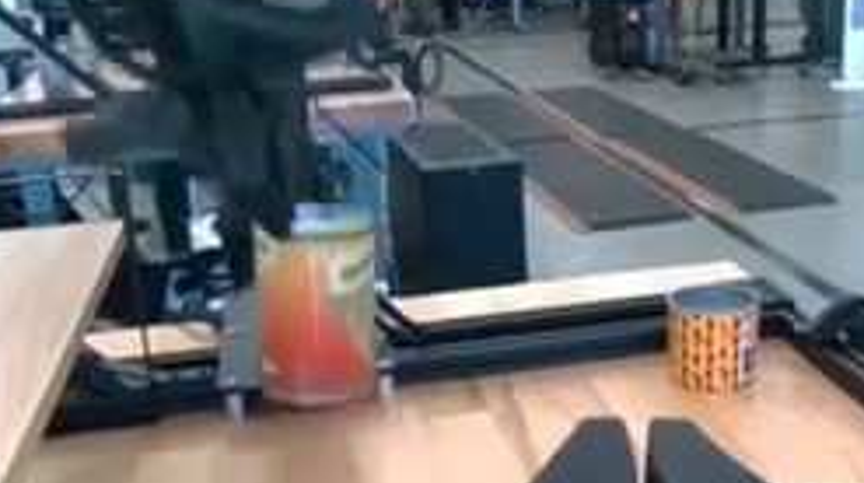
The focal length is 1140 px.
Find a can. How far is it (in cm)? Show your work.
Location: (316, 267)
Edges: (316, 208), (316, 404)
Span in the image = 404 - 208 = 196 px
Physical span ≈ 14.1 cm
Distance = focal length × physical span / span in the image = 1140 × 14.1 / 196 = 82.0 cm
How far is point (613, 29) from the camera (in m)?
5.578
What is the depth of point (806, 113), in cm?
526.6
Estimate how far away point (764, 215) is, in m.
4.240
